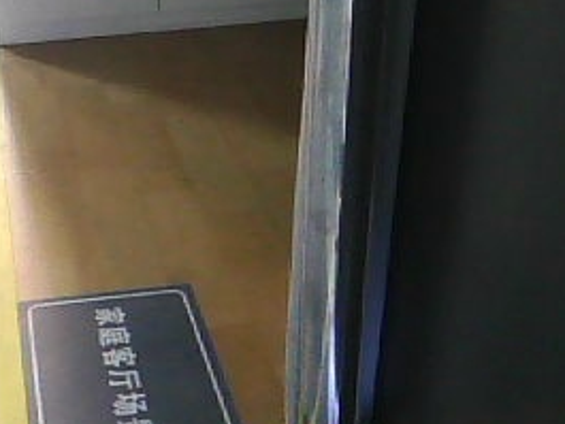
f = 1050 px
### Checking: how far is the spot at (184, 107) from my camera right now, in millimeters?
Maybe 2589 millimeters.

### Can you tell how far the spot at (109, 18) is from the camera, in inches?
Approximately 120.7 inches.

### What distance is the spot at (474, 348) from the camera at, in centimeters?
Approximately 105.8 centimeters.

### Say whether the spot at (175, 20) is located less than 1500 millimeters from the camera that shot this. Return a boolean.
False

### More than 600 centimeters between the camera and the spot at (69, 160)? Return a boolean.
False

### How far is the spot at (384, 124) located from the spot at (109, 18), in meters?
That's roughly 2.116 meters.

